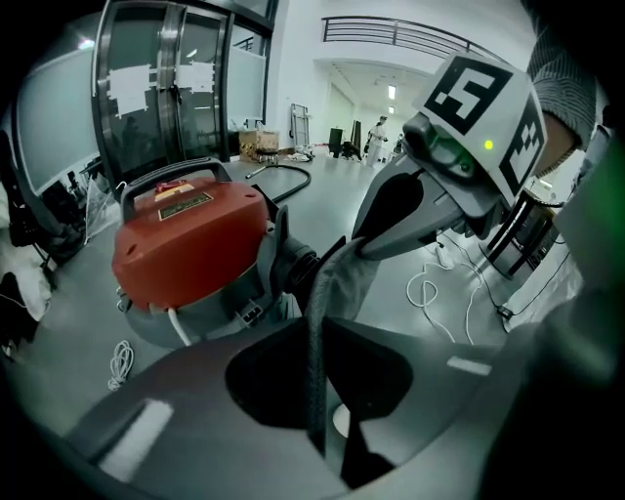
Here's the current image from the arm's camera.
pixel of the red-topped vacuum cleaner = (186, 244)
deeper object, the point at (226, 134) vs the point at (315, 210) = The point at (226, 134)
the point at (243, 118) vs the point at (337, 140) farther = The point at (337, 140)
